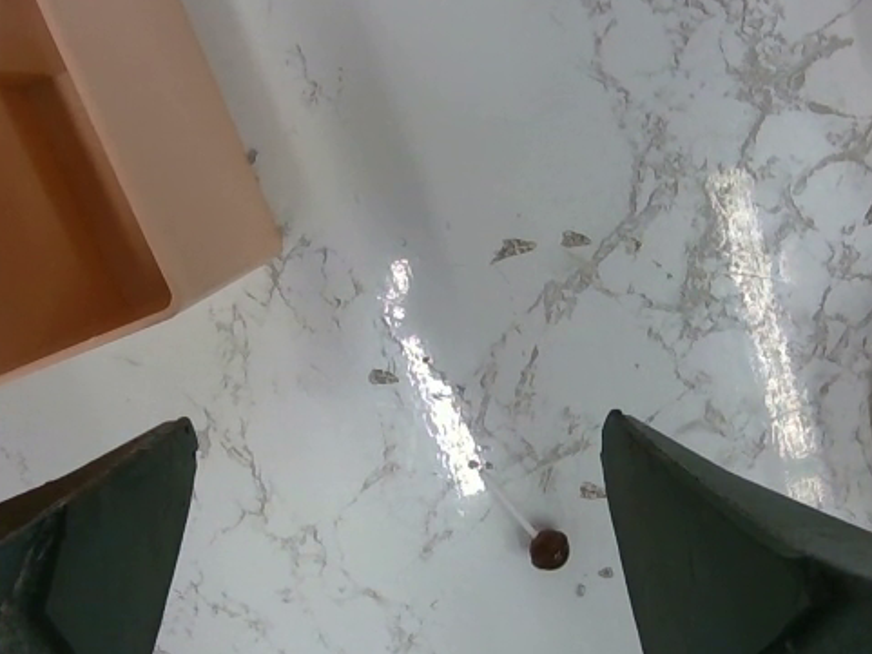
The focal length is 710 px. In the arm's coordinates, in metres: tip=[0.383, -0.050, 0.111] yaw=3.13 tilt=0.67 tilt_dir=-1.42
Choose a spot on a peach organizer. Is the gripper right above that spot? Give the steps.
Peach organizer: at (37, 187)
Spot straight below the gripper: (435, 335)
Offset right in the image ≈ -0.126 m
Offset up in the image ≈ 0.052 m
Image right, in the arm's axes = (cos(yaw), sin(yaw)) = (cos(3.13), sin(3.13)) = (-1.000, 0.012)
Image up, in the arm's axes = (-sin(yaw), cos(yaw)) = (-0.012, -1.000)
Move = offset right × image right + offset up × image up = -0.126 × (-1.000, 0.012) + 0.052 × (-0.012, -1.000) = (0.125, -0.054) m
Goal = tip + move = (0.383, -0.050) + (0.125, -0.054) = (0.508, -0.104) m
Length of the move = √(0.125² + (-0.054)²) = 0.136 m
Lined up (within 0.02 m)? 0.136 ≥ 0.02, so no
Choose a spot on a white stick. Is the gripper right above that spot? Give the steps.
White stick: at (492, 488)
Spot straight below the gripper: (435, 335)
Offset right in the image ≈ 0.020 m
Offset up in the image ≈ -0.057 m
Image right, in the arm's axes = (cos(yaw), sin(yaw)) = (cos(3.13), sin(3.13)) = (-1.000, 0.012)
Image up, in the arm's axes = (-sin(yaw), cos(yaw)) = (-0.012, -1.000)
Move = offset right × image right + offset up × image up = 0.020 × (-1.000, 0.012) + (-0.057) × (-0.012, -1.000) = (-0.019, 0.057) m
Goal = tip + move = (0.383, -0.050) + (-0.019, 0.057) = (0.364, 0.007) m
Length of the move = √((-0.019)² + 0.057²) = 0.060 m
Lined up (within 0.02 m)? 0.060 ≥ 0.02, so no
